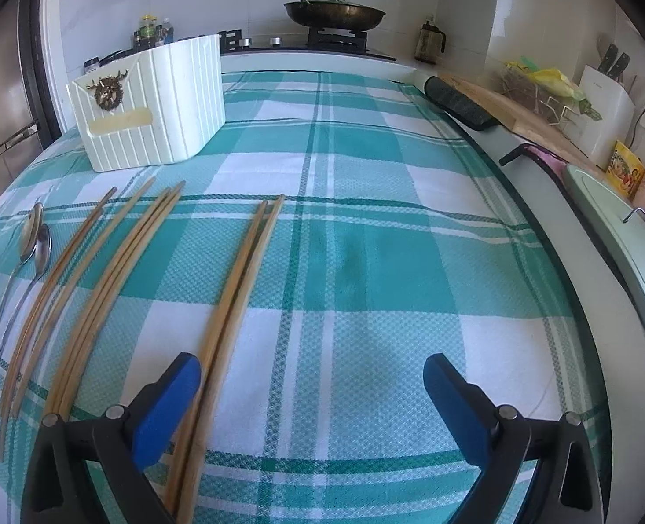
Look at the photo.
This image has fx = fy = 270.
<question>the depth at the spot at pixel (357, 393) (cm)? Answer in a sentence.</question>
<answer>It's roughly 11.3 cm from the lens.</answer>
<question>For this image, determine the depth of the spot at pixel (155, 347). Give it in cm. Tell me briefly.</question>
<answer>Roughly 11.6 cm.</answer>
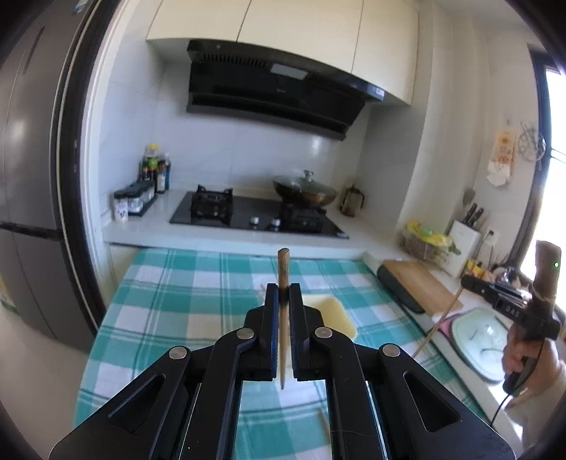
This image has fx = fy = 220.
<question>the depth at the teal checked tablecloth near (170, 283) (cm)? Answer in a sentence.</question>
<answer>It's roughly 53.4 cm from the lens.</answer>
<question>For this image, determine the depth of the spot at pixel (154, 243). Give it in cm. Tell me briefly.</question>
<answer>Roughly 64.8 cm.</answer>
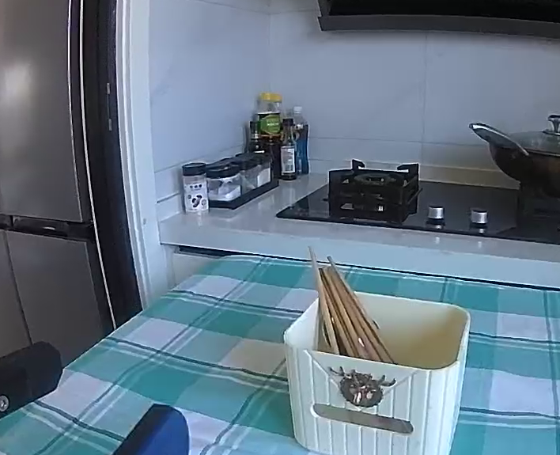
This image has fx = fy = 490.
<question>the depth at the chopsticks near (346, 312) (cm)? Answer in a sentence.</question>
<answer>It's roughly 50.2 cm from the lens.</answer>
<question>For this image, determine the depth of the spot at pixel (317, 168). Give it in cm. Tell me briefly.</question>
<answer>Roughly 149.7 cm.</answer>
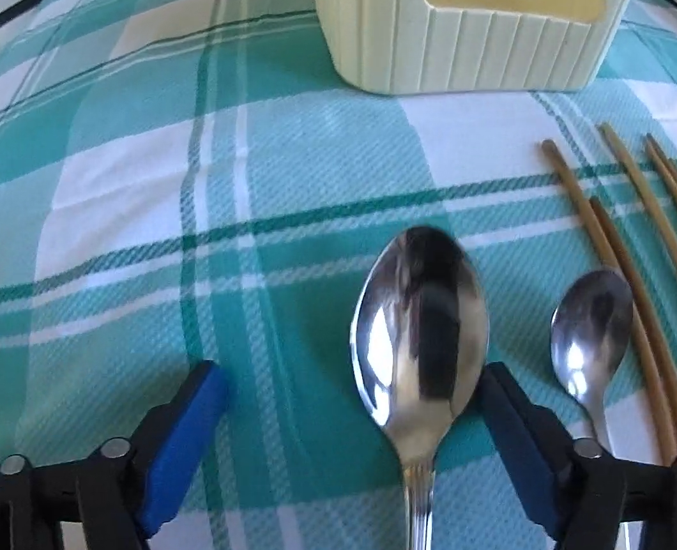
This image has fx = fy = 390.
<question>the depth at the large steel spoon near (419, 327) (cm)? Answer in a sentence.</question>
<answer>It's roughly 10.3 cm from the lens.</answer>
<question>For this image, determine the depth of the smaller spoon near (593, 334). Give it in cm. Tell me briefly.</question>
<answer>Roughly 10.2 cm.</answer>
